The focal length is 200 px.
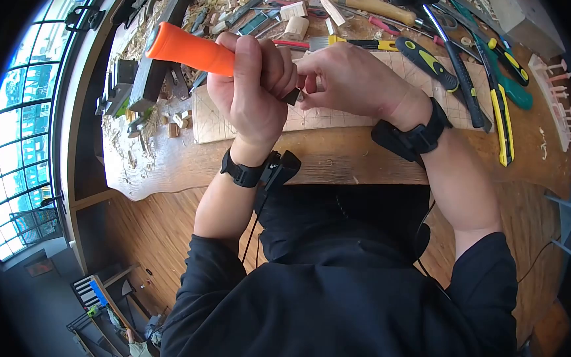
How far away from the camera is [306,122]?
11.34 inches

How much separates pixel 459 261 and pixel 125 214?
3.304 meters

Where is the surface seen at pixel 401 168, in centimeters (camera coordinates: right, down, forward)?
(17.2, -1.7, 26.4)

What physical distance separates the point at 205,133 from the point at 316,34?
0.264 meters

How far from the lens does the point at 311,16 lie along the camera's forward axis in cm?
26.0

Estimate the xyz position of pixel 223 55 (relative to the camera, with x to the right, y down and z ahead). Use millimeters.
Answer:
(-46, -91, 124)

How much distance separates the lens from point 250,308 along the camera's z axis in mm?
219

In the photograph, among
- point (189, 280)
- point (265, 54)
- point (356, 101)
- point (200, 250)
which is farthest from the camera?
point (200, 250)

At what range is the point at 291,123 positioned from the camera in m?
0.298

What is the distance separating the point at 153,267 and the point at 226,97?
311.7cm

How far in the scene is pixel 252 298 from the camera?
0.234 m

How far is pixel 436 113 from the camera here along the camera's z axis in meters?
0.161

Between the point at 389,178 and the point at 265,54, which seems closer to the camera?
the point at 265,54

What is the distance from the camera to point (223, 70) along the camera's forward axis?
132 millimetres

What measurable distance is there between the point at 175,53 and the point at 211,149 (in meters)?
0.275

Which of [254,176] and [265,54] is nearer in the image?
[265,54]

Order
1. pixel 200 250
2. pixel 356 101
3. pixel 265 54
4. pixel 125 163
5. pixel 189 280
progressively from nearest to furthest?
pixel 265 54 < pixel 356 101 < pixel 189 280 < pixel 200 250 < pixel 125 163

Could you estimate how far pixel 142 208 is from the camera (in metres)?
1.901

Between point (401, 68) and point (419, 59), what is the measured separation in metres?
0.034

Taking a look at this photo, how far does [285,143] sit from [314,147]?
0.047 metres

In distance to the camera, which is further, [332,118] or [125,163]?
[125,163]

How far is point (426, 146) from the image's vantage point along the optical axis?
17.8cm

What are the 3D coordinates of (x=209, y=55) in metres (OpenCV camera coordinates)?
(-0.055, -0.088, 0.117)
